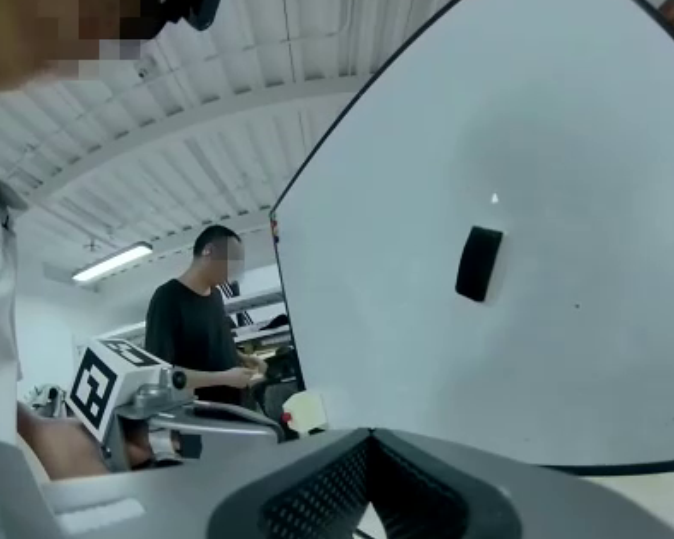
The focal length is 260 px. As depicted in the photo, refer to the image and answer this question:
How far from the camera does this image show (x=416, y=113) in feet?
1.851

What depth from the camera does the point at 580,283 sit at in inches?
11.43

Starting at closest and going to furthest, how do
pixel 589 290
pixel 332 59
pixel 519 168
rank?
pixel 589 290, pixel 519 168, pixel 332 59

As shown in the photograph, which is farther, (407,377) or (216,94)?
(216,94)

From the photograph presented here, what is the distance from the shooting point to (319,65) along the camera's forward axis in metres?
1.529

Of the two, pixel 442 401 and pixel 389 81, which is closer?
pixel 442 401

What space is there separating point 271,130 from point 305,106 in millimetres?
321

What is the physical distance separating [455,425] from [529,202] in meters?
0.468

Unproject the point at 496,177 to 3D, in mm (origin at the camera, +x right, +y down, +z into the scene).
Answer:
(286, -177, 410)

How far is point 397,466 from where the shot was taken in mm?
76

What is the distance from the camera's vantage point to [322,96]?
170.1cm

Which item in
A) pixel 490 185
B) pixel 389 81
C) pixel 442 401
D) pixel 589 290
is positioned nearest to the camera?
pixel 589 290

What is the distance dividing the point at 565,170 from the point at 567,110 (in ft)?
0.360

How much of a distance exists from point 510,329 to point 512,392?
119 mm

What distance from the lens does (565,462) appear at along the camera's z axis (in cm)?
26.3

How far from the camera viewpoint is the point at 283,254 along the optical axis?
1195mm

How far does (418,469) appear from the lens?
6.7 cm

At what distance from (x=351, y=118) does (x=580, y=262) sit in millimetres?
750

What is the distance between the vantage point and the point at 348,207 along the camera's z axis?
0.783m

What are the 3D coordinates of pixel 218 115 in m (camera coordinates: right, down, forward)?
(-0.855, -1.087, 1.667)

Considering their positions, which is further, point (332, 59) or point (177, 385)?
point (332, 59)

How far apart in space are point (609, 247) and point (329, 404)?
92.7 cm

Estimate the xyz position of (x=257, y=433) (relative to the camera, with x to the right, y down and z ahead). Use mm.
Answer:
(-57, 110, 155)
